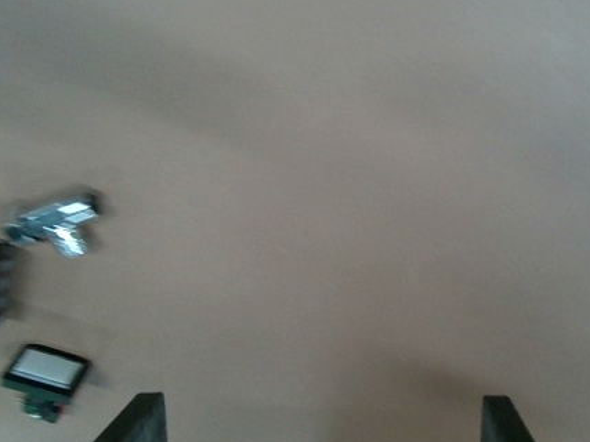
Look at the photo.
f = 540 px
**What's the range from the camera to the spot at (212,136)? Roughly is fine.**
around 345 mm

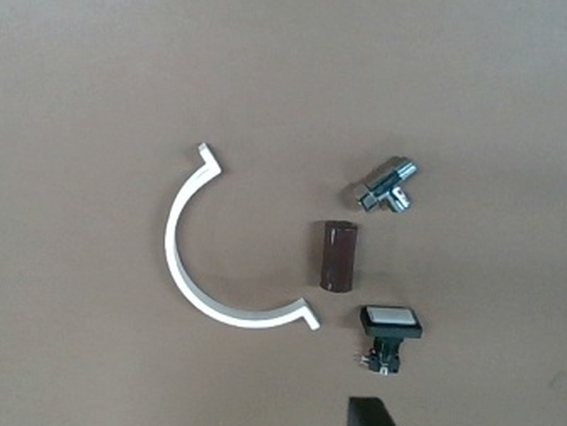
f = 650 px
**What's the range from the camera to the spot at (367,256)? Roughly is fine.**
around 632 mm

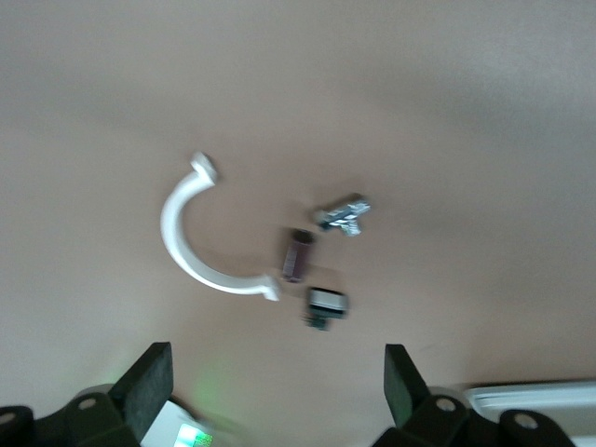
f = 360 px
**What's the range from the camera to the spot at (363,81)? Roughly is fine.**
around 346 mm

